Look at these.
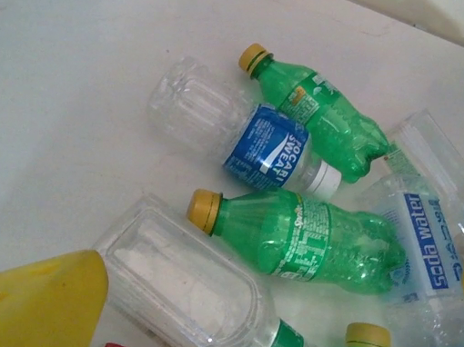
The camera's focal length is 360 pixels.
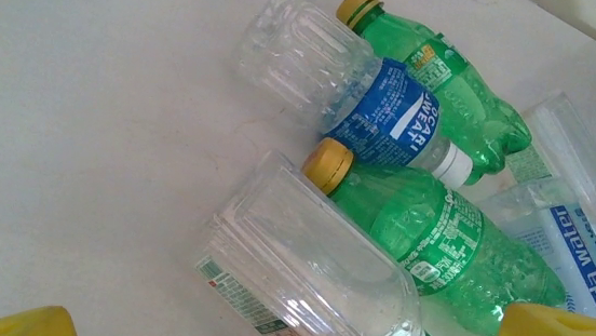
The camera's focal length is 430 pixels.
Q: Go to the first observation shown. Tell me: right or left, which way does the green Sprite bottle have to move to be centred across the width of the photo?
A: left
